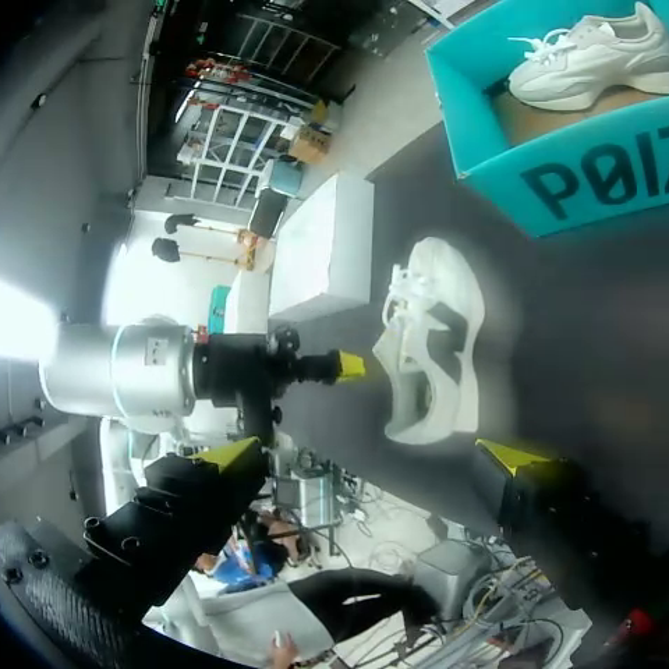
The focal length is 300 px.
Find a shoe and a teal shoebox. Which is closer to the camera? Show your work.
Shoe: at (434, 307), depth ≈ 36.8 cm
Teal shoebox: at (580, 149), depth ≈ 15.2 cm
Compare the depths: 15.2 < 36.8
Closer: teal shoebox
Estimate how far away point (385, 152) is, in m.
1.969
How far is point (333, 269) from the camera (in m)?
0.547
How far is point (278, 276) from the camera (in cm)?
81.9
